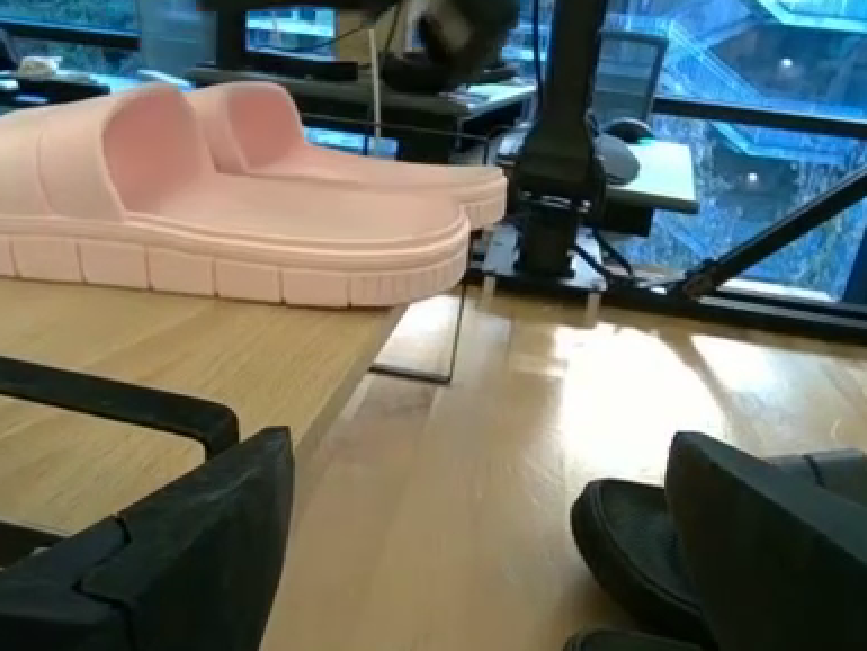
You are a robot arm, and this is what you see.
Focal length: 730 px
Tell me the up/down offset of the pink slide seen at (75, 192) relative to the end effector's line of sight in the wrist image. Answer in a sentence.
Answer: The up/down offset of the pink slide seen at (75, 192) from the tool axis, in the end effector's frame, is 0.5 inches up.
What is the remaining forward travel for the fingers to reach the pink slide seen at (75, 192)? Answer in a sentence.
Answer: The gripper's remaining advance to be level with the pink slide seen at (75, 192) is 6.5 inches.
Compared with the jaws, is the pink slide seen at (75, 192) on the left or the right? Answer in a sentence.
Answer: To center on the pink slide seen at (75, 192), the arm must translate left.
